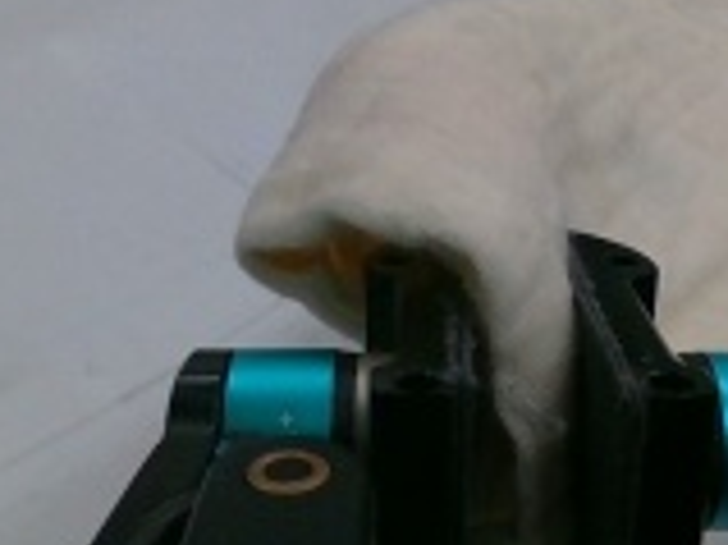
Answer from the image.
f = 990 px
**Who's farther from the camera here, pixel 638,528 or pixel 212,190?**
pixel 212,190

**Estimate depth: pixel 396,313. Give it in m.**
0.090 m

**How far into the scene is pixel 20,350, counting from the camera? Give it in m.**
0.243 m

